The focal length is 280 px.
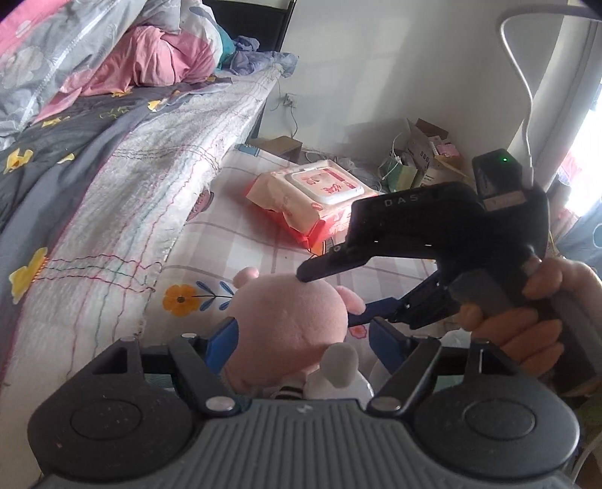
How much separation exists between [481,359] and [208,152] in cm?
39.6

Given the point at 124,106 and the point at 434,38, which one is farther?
the point at 434,38

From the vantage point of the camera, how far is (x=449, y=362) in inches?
3.23

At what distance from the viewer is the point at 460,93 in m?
1.48

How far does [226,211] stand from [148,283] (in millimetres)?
176

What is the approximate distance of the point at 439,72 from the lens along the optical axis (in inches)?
55.00

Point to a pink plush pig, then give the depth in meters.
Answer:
(289, 323), 0.182 meters

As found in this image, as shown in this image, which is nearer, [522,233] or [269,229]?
[522,233]

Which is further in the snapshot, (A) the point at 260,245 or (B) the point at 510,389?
(A) the point at 260,245

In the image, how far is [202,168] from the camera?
0.34m

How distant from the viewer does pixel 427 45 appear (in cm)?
127.2

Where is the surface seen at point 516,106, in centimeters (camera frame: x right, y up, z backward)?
(121.3, 85.4, -107.5)

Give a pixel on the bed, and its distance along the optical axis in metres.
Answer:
(113, 180), 0.278 metres

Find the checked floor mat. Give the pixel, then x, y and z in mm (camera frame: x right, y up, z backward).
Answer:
(240, 240), at (-74, 18, -321)

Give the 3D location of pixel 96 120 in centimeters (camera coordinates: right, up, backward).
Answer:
(-41.0, 26.7, -38.9)

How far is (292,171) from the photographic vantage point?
1.248 ft

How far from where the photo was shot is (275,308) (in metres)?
0.19

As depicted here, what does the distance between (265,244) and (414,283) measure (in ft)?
0.68

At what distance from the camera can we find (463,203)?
13.4 cm

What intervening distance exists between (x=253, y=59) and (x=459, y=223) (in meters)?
1.27
